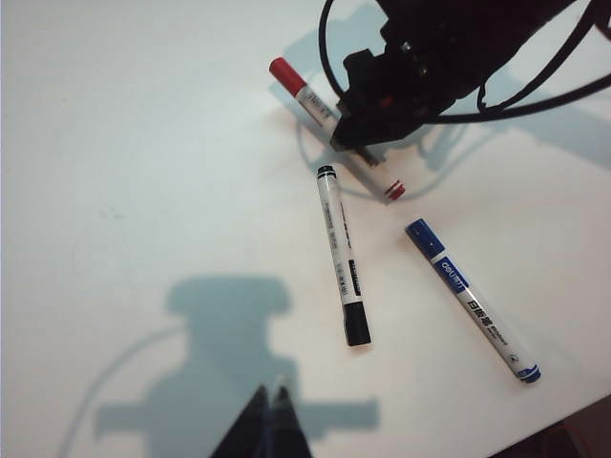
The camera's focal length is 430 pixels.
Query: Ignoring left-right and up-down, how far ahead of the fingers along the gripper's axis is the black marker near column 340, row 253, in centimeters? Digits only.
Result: 22.7
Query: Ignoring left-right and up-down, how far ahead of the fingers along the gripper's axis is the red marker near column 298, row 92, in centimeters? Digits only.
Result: 28.6
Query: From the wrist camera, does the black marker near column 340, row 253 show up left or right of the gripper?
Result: right
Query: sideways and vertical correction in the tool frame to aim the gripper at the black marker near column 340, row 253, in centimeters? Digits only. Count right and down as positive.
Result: (2.8, 10.3)
